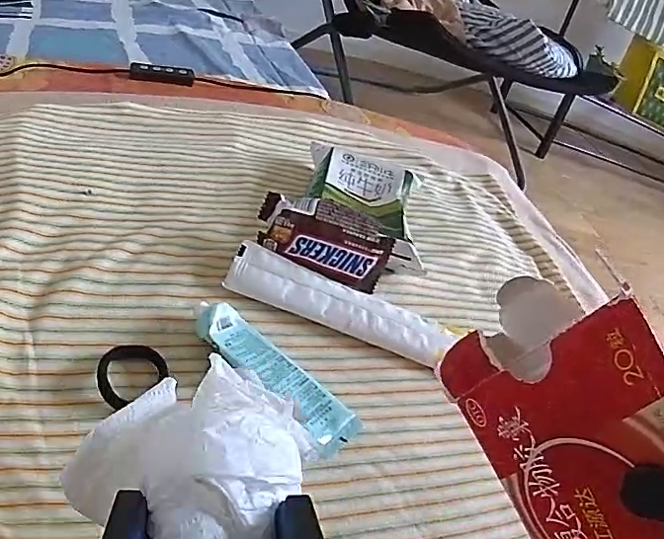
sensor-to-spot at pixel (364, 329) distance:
14.3 in
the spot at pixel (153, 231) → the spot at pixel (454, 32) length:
39.2 in
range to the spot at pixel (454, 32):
46.1 in
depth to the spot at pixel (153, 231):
14.7 in
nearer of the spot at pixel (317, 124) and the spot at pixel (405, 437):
The spot at pixel (405, 437)
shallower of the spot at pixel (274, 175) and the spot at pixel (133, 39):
The spot at pixel (274, 175)
